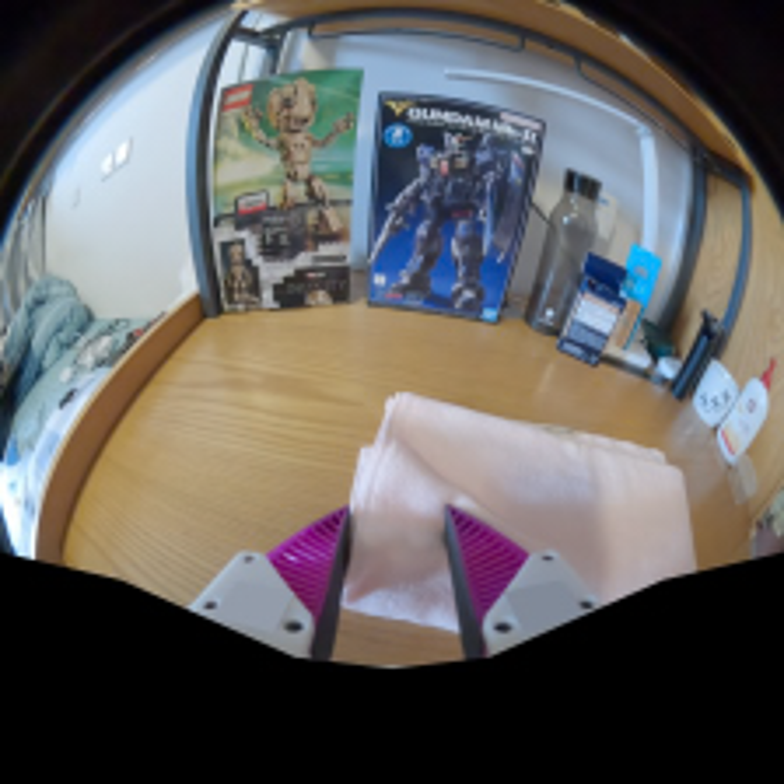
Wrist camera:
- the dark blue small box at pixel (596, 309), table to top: 0.133 m
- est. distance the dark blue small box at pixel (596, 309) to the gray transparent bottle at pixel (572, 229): 0.116 m
